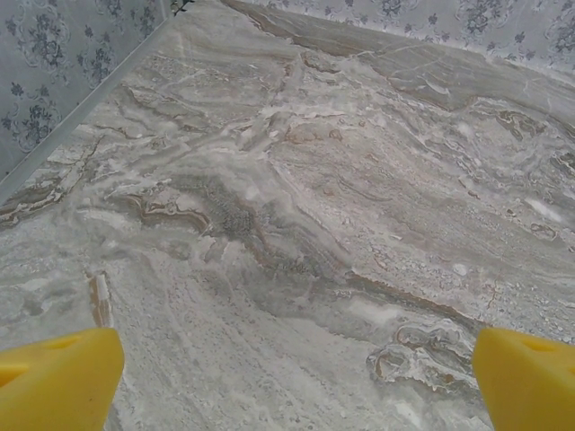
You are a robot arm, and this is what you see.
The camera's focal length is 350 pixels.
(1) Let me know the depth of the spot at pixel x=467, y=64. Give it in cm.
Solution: 43.8cm, roughly.
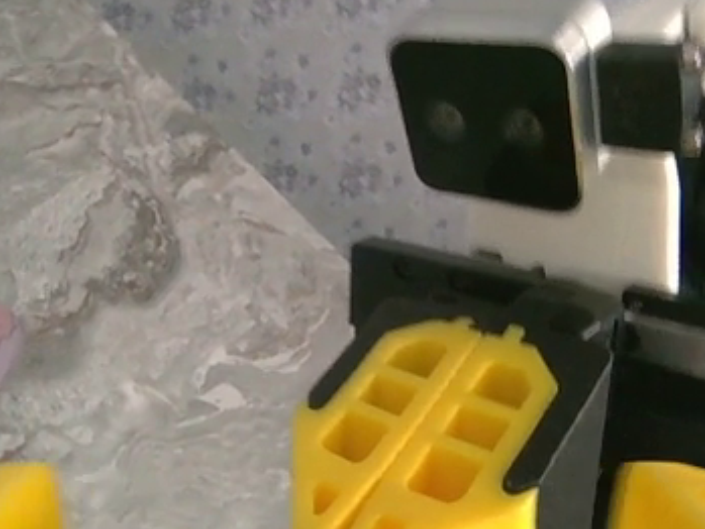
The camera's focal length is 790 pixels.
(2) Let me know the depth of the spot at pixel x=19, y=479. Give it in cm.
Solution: 8.5cm, roughly.
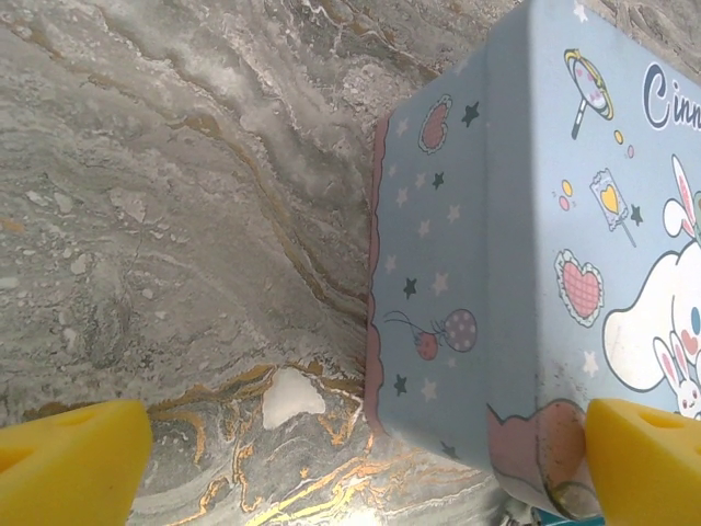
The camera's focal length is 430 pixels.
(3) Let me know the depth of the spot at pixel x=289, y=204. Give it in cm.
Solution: 14.5cm, roughly.
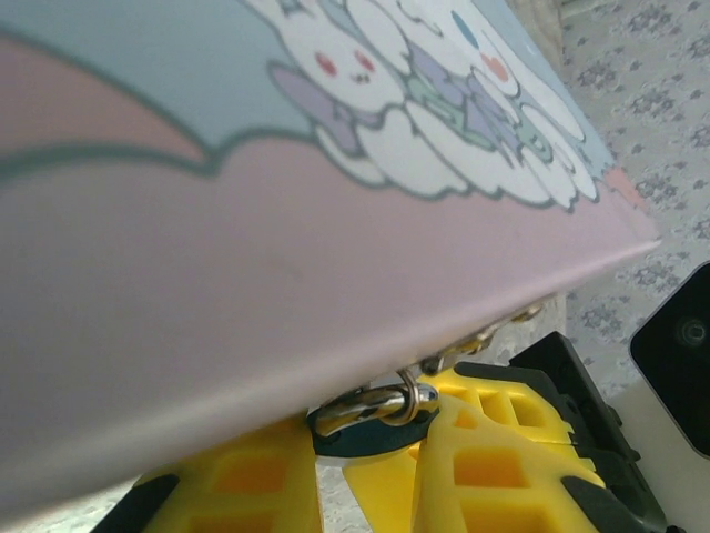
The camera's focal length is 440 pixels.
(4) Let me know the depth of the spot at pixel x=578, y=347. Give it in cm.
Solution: 57.4cm, roughly.
